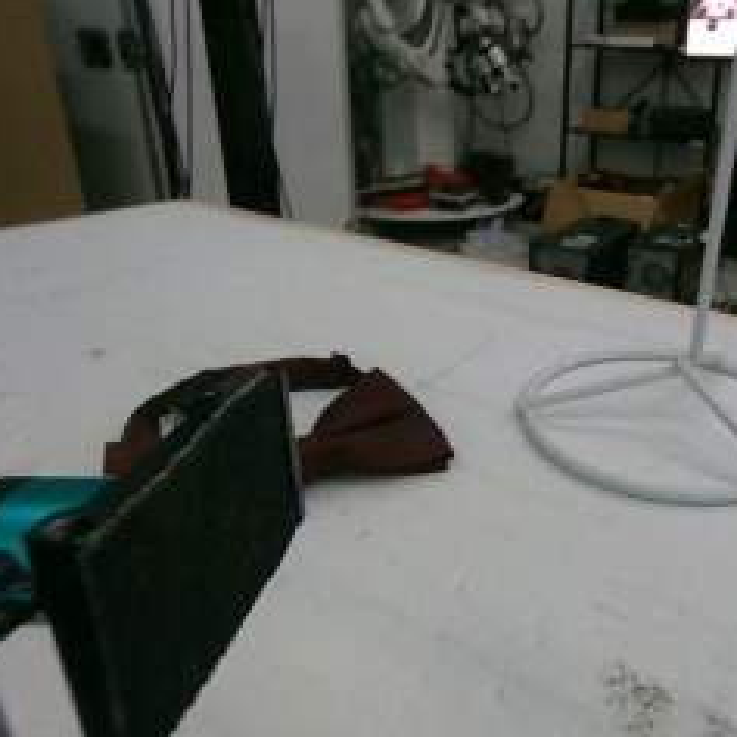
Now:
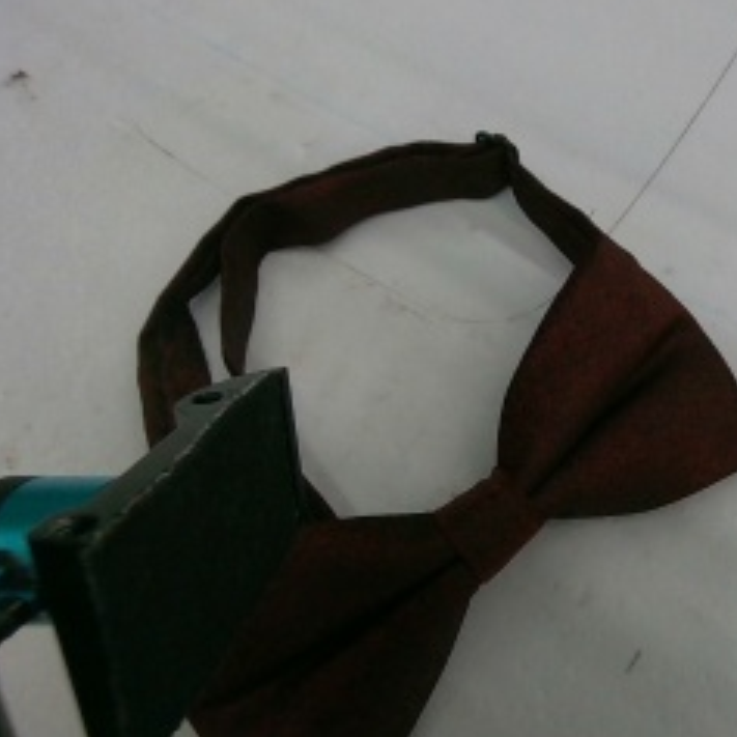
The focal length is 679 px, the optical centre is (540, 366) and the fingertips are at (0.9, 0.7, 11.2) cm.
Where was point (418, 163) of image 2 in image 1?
[299, 365]
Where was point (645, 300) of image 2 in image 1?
[393, 390]
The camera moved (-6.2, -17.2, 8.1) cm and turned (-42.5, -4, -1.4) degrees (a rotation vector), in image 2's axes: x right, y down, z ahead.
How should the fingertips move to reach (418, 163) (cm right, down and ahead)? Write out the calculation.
In image 1: (299, 365)
Lens distortion: small
Corrected for the turn = (299, 365) rotated by (42.5, 4, 1.4) degrees = (286, -257)
Disparity in y = -257 - 163 = -420 px
Pixels from centre = -257 - 366 = -623 px
Depth = (focal length * move down - pixels from centre * move ahead) / disparity = (679 * (-17.2) - (-623) * 8.1) / (-420) = (-11678.8 - (-5046.3)) / (-420) = -6632.5 / (-420) = 15.8 cm
Right of the camera = (x - centre x) * depth / focal length = (418 - 540) * 15.8 / 679 = -2.8 cm
Down from the camera = (y - centre y) * depth / focal length = (163 - 366) * 15.8 / 679 = -4.7 cm
From the fingertips = (right, down, depth) - fingertips = (-2.8, -4.7, 15.8) - (0.9, 0.7, 11.2) = (-3.7, -5.4, 4.6) cm
Between the fingers? no
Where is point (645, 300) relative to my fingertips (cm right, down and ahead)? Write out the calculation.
In image 1: (393, 390)
Lens distortion: small
Corrected for the turn = (393, 390) rotated by (42.5, 4, 1.4) degrees = (413, -214)
Disparity in y = -214 - 300 = -514 px
Pixels from centre = -214 - 366 = -580 px
Depth = (focal length * move down - pixels from centre * move ahead) / disparity = (679 * (-17.2) - (-580) * 8.1) / (-514) = (-11678.8 - (-4698)) / (-514) = -6980.8 / (-514) = 13.6 cm
Right of the camera = (x - centre x) * depth / focal length = (645 - 540) * 13.6 / 679 = 2.1 cm
Down from the camera = (y - centre y) * depth / focal length = (300 - 366) * 13.6 / 679 = -1.3 cm
From the fingertips = (right, down, depth) - fingertips = (2.1, -1.3, 13.6) - (0.9, 0.7, 11.2) = (1.2, -2.0, 2.4) cm
Between the fingers? no
